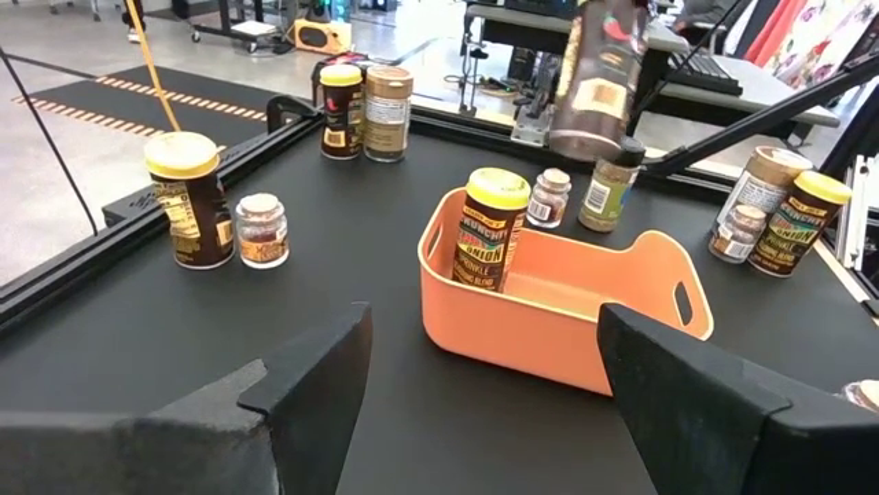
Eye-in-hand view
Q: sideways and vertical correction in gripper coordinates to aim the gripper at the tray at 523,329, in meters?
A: It's 0.043 m to the right and 0.094 m down.
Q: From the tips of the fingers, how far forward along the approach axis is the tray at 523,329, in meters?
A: Still 0.164 m.
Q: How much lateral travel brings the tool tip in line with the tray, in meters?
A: Just about 0.043 m to the right.
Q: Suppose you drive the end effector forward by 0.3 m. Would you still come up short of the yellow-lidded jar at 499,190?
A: no
